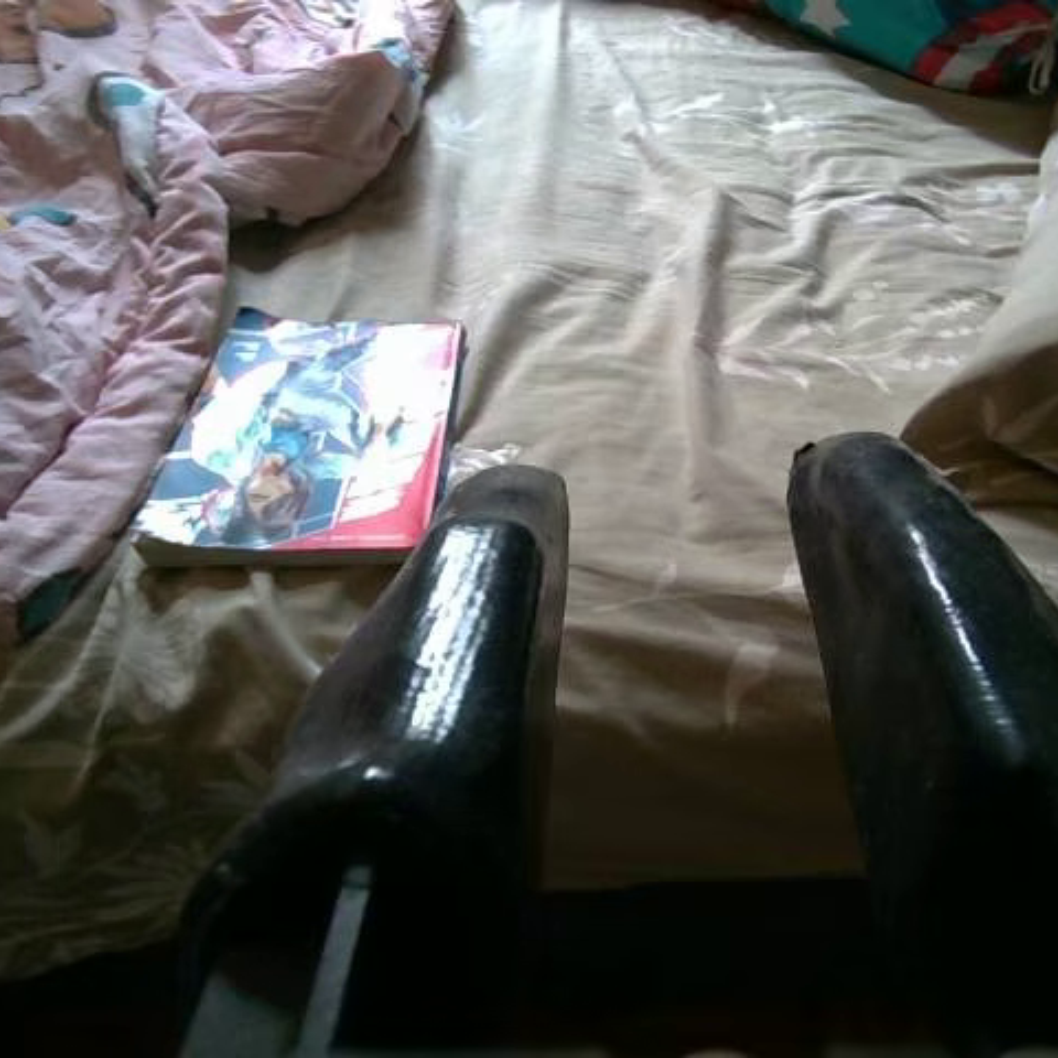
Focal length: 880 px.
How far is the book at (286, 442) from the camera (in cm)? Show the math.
True span ≈ 15.7 cm
Endpoints: (176, 435), (447, 453)
Span in pixels = √((447 − 176)² + (453 − 435)²) = 272 px
Distance = focal length × true span ÷ span in pixels = 880 × 15.7 ÷ 272 = 50.8 cm
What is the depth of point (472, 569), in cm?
6.7
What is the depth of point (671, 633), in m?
0.473
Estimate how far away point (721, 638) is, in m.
0.474
